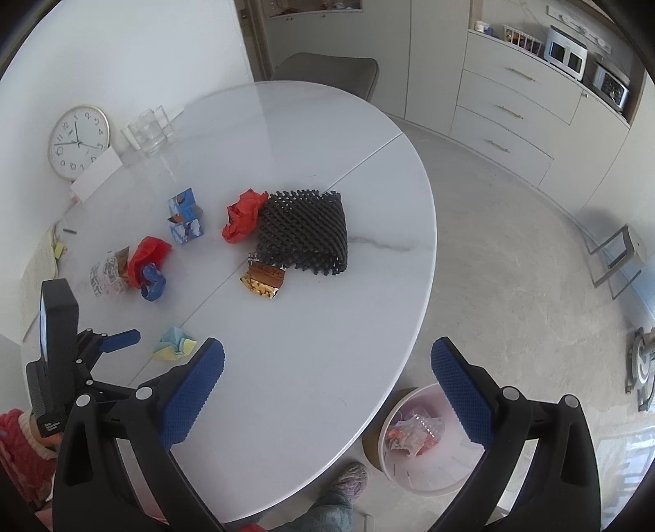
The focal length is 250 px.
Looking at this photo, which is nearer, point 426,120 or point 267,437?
point 267,437

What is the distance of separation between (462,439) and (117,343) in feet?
2.275

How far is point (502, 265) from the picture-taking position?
43.25 inches

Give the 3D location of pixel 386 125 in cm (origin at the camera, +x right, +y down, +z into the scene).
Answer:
(12.8, -31.1, 47.0)

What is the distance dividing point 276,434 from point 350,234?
0.859 feet

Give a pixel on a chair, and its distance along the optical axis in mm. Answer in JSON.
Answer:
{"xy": [327, 73], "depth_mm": 613}

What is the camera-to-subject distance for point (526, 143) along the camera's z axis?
45.19 inches

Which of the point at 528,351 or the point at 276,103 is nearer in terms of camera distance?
the point at 276,103

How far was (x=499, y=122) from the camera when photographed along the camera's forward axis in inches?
47.13

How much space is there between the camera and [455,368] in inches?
3.30

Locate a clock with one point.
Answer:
(77, 141)

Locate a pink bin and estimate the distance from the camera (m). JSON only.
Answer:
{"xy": [425, 442], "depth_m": 0.531}

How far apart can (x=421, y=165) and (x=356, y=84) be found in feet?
1.249

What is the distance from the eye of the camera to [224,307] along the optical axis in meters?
0.298

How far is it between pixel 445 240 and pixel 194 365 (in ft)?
4.317

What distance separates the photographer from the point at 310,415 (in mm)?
230

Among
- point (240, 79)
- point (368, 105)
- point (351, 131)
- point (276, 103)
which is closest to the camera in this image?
point (351, 131)

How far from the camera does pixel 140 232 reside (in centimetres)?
38.6

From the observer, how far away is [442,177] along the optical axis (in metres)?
1.435

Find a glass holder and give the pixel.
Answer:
(147, 129)

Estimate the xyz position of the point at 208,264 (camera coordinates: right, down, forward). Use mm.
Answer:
(-168, -7, 332)
